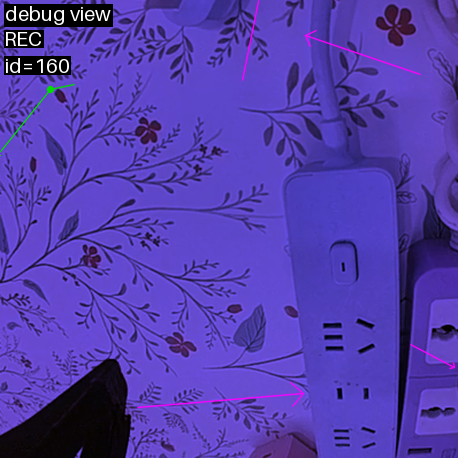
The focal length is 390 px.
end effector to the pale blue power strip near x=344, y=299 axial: 5.9 centimetres
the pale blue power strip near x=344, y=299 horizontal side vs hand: right
